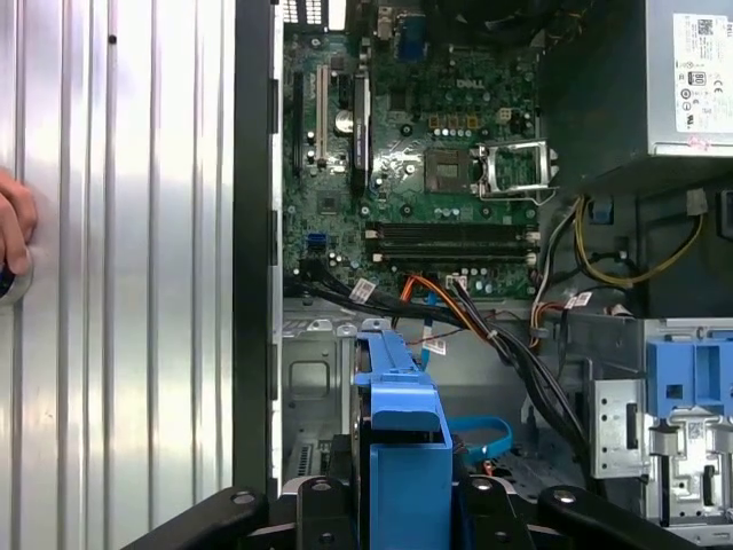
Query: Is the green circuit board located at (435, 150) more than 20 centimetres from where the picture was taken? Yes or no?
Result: yes
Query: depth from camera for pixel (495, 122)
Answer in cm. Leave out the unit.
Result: 42.7
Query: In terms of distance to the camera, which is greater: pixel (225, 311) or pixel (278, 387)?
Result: pixel (225, 311)
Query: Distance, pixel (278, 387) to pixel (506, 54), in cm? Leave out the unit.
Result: 36.9
